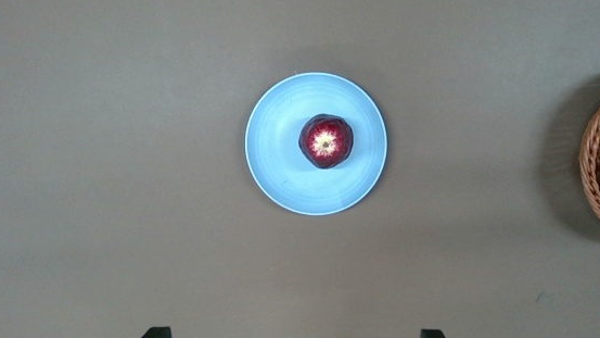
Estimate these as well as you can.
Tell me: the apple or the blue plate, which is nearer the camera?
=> The apple
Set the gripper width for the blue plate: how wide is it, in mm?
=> Approximately 201 mm
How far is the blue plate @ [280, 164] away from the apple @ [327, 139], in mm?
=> Approximately 113 mm
